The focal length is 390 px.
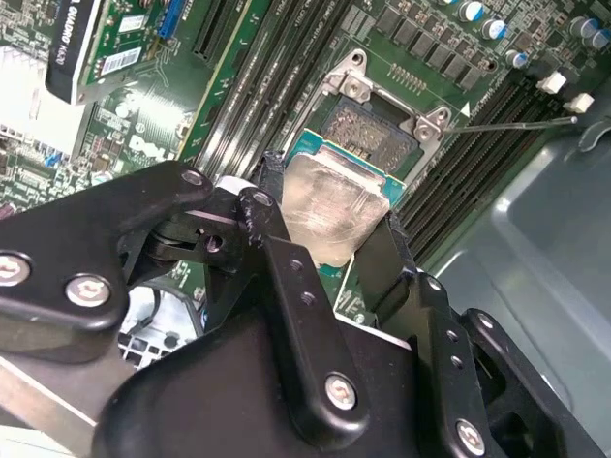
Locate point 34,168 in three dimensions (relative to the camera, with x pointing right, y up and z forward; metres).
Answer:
(-0.155, 0.034, 0.216)

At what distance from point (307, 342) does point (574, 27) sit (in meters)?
0.210

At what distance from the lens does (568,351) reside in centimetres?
16.1

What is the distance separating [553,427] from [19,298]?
0.105 meters

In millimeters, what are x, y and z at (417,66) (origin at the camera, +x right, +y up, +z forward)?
(57, 82, 193)

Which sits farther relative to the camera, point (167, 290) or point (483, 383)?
point (167, 290)

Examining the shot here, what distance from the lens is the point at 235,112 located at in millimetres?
201

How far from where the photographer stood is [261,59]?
0.616ft

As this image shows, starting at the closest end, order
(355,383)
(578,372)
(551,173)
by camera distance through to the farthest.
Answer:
1. (355,383)
2. (578,372)
3. (551,173)

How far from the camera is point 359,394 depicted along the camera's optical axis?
6.4 cm

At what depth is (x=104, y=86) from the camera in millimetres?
153

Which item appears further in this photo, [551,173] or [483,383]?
[551,173]

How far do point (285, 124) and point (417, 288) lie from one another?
12.5cm

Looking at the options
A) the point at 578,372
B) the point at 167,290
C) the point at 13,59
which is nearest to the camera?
the point at 578,372

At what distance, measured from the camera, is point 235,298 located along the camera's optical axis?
0.094 m

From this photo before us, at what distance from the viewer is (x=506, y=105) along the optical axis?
20.3 cm

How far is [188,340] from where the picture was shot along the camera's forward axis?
0.310 metres

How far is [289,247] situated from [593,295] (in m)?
0.148

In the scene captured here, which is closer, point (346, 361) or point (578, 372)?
point (346, 361)

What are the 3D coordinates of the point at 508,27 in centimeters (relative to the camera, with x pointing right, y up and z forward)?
(9.9, 9.8, 18.5)

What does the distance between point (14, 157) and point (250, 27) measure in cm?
15.5

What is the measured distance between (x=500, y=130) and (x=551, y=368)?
123mm

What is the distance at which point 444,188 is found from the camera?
8.86 inches
